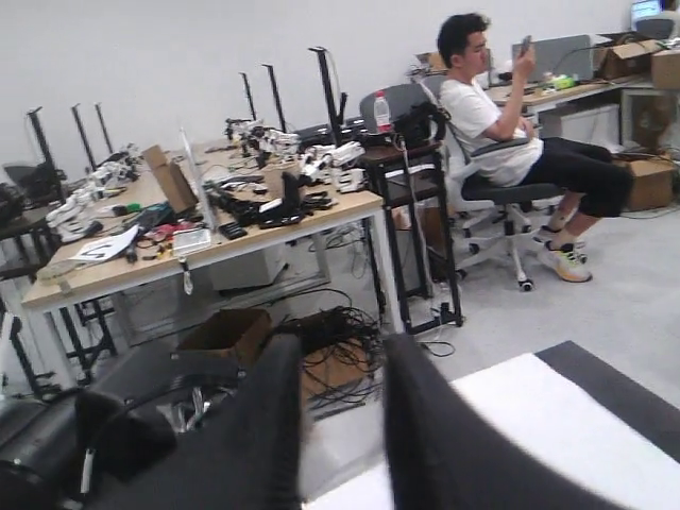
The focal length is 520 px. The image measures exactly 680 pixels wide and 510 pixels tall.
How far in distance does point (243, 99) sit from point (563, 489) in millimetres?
4474

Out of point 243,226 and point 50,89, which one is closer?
point 243,226

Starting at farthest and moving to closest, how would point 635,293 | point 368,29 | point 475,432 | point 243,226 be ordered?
point 368,29 → point 635,293 → point 243,226 → point 475,432

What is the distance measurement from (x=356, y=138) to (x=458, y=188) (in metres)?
0.601

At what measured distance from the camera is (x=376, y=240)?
195.7 centimetres

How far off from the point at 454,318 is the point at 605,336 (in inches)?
23.62

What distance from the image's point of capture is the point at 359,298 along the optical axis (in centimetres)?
277.3

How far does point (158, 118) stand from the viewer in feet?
13.752

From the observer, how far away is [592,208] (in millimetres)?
2426

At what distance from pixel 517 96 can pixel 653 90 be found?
44.98 inches

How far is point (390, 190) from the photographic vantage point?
2195 mm

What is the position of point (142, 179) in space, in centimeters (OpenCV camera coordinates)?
(-124.3, -33.4, 330.6)

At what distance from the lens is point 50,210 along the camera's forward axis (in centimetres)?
241.9

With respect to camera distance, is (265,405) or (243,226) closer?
(265,405)

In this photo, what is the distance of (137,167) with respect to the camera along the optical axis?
137.49 inches

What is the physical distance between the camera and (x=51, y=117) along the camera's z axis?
3994mm

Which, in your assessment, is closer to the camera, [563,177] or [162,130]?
[563,177]

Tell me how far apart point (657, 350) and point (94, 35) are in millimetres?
4072

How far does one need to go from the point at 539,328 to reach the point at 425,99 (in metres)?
1.096

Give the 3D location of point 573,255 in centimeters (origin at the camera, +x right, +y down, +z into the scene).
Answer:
(111.5, 11.2, 251.4)

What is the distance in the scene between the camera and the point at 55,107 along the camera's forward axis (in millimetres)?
3984

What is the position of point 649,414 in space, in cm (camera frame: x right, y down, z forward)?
(39.1, 23.1, 66.6)

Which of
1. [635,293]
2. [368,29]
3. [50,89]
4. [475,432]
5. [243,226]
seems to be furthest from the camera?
[368,29]
